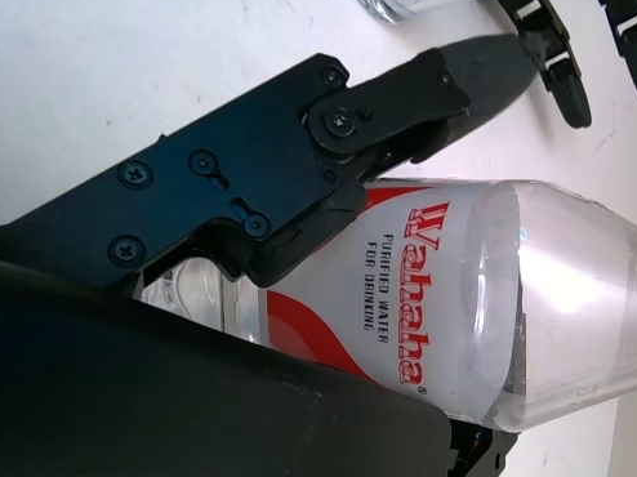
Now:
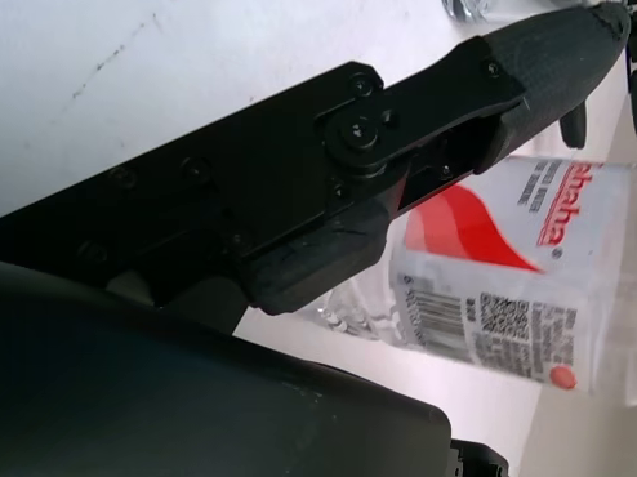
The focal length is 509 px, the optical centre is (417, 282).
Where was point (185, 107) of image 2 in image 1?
[21, 136]
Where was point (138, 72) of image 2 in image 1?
out of view
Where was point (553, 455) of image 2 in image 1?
out of view
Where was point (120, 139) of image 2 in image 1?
out of view
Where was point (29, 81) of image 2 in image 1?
out of view
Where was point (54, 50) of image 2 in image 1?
out of view
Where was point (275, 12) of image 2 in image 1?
[127, 37]
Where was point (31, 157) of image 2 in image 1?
out of view
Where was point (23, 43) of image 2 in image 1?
out of view
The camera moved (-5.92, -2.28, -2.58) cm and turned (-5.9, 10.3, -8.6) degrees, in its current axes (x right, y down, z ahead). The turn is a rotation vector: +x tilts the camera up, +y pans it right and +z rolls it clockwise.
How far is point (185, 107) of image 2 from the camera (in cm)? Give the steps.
Same point in image 1: (21, 136)
Lens distortion: small
Without the rotation = (21, 136) rotated by (5.9, -10.3, 8.6) degrees = (-138, -36)
Disparity in x = -138 - 185 = -323 px
Pixels from centre = -138 - 417 = -555 px
Depth = (focal length * move right - pixels from centre * move ahead) / disparity = (509 * (-5.92) - (-555) * (-2.58)) / (-323) = (-3013.28 - 1431.9) / (-323) = -4445.18 / (-323) = 13.8 cm
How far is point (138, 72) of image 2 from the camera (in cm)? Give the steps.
Same point in image 1: out of view, so can't triangulate
Depth by eye ≈ 12.3 cm
